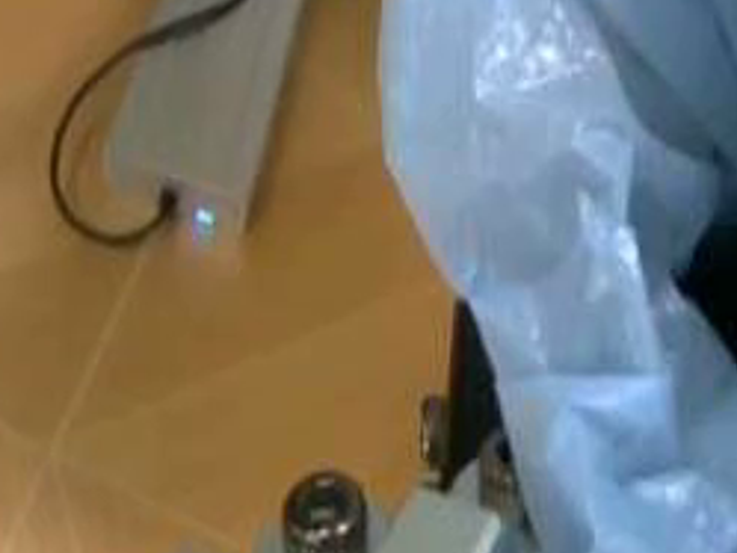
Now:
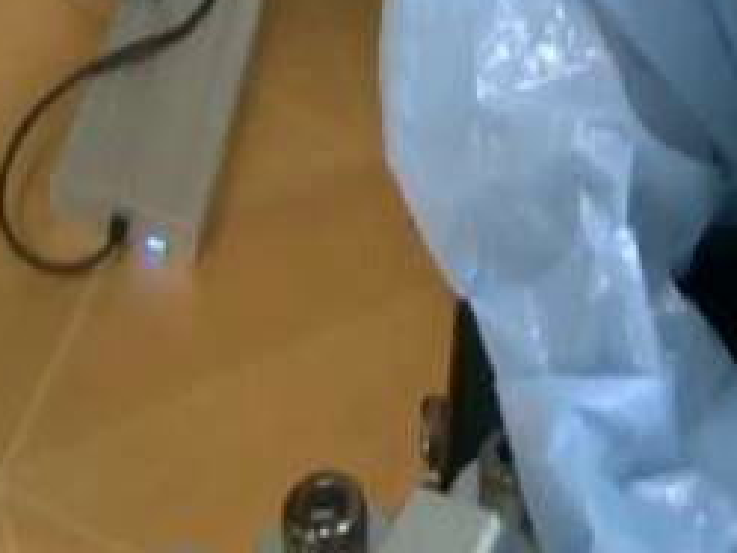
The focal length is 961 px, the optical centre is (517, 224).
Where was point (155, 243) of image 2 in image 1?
[204, 216]
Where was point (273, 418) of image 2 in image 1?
[321, 390]
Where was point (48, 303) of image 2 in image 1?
[101, 273]
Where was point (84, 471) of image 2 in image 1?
[137, 439]
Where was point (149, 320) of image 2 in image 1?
[199, 292]
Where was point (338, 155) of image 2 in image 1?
hidden
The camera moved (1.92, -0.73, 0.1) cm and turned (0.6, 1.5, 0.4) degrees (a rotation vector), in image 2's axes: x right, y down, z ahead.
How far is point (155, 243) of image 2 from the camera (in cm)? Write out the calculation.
In image 1: (204, 216)
Lens distortion: small
Corrected for the turn = (204, 216) rotated by (-0.6, -1.5, -0.4) degrees = (176, 228)
Shift in x = 176 - 155 = 21 px
Pixels from centre = 176 - 517 = -341 px
Depth = (focal length * move right - pixels from centre * move ahead) / shift = (961 * 1.92 - (-341) * 0.1) / 21 = (1845.12 - (-34.1)) / 21 = 1879.22 / 21 = 89.5 cm
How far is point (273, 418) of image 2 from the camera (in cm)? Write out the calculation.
In image 1: (321, 390)
Lens distortion: small, but non-square pixels can throw off triangulation
Depth: about 88.0 cm
